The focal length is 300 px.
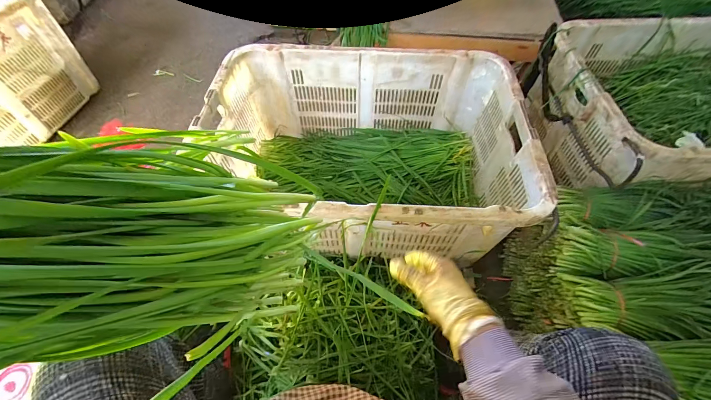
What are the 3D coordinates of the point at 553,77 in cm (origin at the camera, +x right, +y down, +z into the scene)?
(51.9, -32.1, 79.4)

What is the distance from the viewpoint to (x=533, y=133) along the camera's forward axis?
0.588 meters

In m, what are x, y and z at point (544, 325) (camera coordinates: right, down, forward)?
(0.384, 0.255, 0.616)

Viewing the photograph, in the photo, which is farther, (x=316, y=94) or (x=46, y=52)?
(x=46, y=52)

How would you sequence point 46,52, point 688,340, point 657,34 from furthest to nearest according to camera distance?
point 46,52
point 657,34
point 688,340

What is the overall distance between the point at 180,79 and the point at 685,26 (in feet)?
5.523

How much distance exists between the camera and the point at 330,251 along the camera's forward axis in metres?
0.705

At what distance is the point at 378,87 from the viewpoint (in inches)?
32.06

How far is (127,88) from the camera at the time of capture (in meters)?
1.233

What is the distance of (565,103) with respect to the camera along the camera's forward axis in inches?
29.33

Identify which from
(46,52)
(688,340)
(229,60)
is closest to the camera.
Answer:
(688,340)

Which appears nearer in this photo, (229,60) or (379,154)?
(229,60)

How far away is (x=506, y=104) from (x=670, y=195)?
0.407 meters

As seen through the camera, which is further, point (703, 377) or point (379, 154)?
point (379, 154)

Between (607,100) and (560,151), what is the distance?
0.662ft

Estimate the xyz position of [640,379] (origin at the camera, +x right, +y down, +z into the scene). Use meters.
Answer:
(0.267, 0.168, 0.283)

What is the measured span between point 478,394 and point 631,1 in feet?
5.371

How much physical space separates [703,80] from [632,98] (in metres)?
0.164

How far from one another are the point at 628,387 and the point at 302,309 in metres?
0.468

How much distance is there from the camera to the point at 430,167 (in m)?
0.820

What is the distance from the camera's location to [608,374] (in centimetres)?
29.2

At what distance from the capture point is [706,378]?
455 mm

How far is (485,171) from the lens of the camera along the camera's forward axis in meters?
0.774
